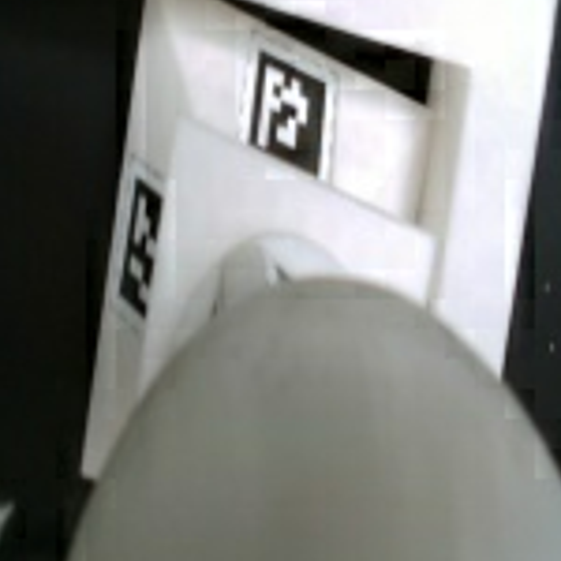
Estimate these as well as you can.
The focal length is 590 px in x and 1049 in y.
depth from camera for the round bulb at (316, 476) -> It's roughly 6.7 centimetres from the lens.
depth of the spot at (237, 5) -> I'd say 16.1 centimetres.
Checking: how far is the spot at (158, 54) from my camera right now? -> The depth is 16.2 centimetres.
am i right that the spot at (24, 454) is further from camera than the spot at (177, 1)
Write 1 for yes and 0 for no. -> 1
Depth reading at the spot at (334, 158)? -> Estimated at 16.5 centimetres.
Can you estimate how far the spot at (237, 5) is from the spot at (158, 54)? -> My estimate is 2.3 centimetres.
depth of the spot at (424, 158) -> 17.1 centimetres.
